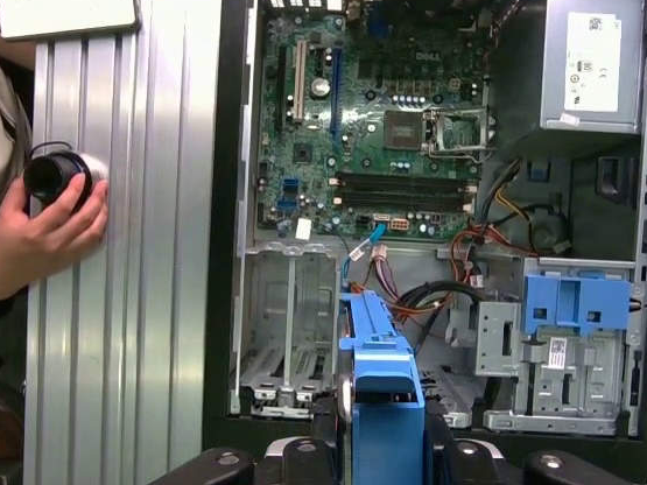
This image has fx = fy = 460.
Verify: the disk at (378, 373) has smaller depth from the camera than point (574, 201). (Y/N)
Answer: Y
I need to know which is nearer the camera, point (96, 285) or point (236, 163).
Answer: point (236, 163)
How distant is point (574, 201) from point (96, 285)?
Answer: 55.3 cm
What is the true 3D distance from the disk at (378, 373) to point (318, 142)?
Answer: 40.7 cm
